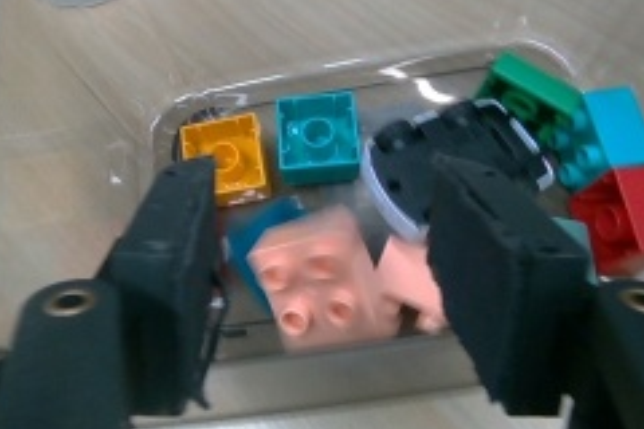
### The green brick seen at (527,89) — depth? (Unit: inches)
About 8.3 in

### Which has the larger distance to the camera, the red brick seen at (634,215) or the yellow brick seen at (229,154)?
The yellow brick

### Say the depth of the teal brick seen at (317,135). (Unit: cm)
About 24.1 cm

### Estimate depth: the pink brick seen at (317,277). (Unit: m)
About 0.197 m

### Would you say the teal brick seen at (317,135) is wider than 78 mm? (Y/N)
N

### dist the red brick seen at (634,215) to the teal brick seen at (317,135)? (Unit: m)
About 0.118 m

